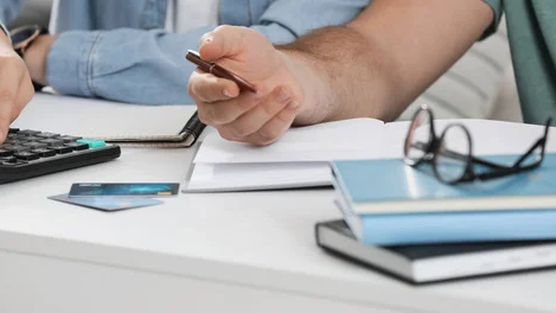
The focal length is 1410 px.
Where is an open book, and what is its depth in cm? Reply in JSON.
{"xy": [326, 147], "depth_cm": 112.6}
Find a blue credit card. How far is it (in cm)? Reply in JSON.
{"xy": [107, 202], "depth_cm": 107.0}
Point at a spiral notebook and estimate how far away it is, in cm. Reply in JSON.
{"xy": [161, 139], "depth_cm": 124.4}
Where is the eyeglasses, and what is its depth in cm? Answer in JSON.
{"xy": [460, 152], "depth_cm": 96.8}
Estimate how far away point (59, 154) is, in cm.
116.5
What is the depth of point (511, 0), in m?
1.525
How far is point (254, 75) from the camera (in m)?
1.151
